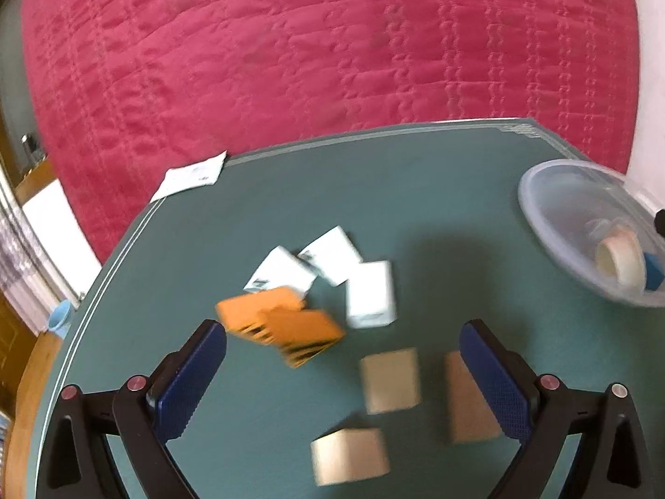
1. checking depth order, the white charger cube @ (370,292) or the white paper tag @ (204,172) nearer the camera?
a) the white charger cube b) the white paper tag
a
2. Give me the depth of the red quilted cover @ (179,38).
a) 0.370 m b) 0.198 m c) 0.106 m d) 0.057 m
a
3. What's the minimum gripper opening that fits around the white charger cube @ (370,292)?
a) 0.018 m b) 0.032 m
b
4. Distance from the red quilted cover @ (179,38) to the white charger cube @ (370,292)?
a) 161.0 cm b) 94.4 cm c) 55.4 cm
c
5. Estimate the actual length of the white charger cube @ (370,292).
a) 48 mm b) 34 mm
a
